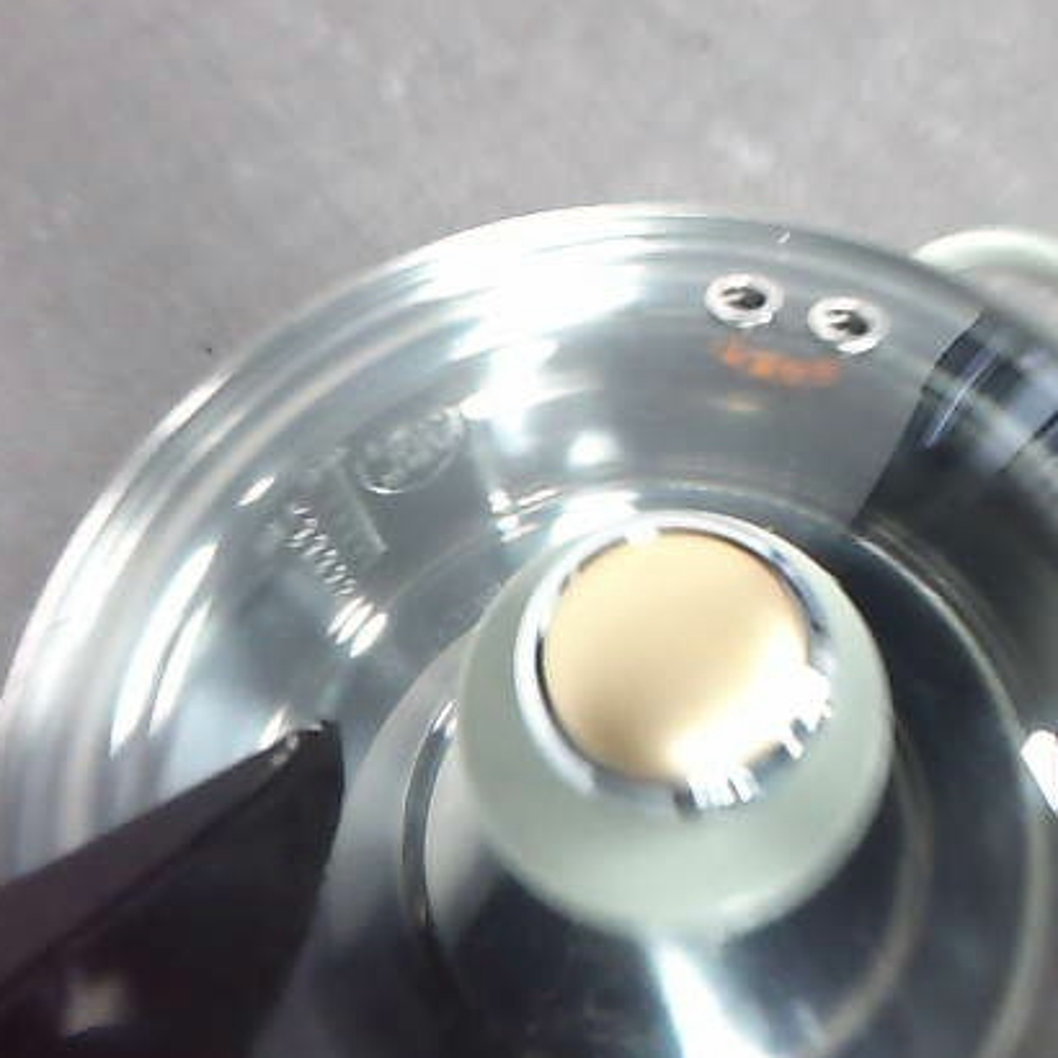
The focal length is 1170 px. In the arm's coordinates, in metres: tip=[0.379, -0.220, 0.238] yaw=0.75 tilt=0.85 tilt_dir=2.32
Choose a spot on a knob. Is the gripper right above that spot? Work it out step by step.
Knob: at (674, 708)
Where the gripper would land: (705, 824)
Error right in the picture ≈ -0.004 m
Error up in the picture ≈ 0.015 m
Picture right, in the arm's axes = (cos(yaw), sin(yaw)) = (cos(0.75), sin(0.75)) = (0.732, 0.682)
Picture up, in the arm's axes = (-sin(yaw), cos(yaw)) = (-0.682, 0.732)
Move = error right × picture right + error up × picture up = -0.004 × (0.732, 0.682) + 0.015 × (-0.682, 0.732) = (-0.013, 0.008) m
New position = tip + move = (0.379, -0.220) + (-0.013, 0.008) = (0.366, -0.212) m
Distance to move = √((-0.013)² + 0.008²) = 0.015 m
Lined up (within 0.02 m)? 0.015 < 0.02, so yes
